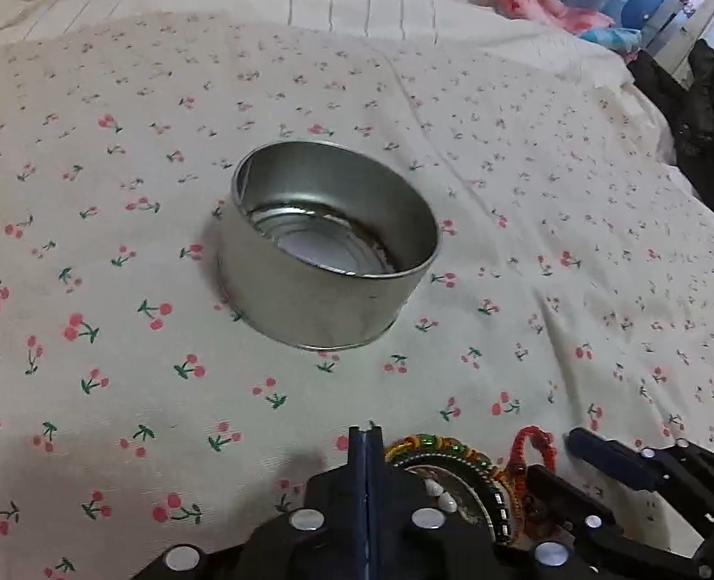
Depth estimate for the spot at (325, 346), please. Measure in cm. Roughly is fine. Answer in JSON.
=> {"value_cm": 18}
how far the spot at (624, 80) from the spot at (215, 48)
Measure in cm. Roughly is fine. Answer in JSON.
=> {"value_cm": 92}
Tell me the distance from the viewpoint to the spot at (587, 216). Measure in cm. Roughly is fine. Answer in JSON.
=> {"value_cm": 31}
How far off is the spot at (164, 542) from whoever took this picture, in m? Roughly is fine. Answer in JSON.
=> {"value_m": 0.11}
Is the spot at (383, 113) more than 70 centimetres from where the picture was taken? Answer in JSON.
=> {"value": false}
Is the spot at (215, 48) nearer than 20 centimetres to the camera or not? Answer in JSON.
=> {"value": false}
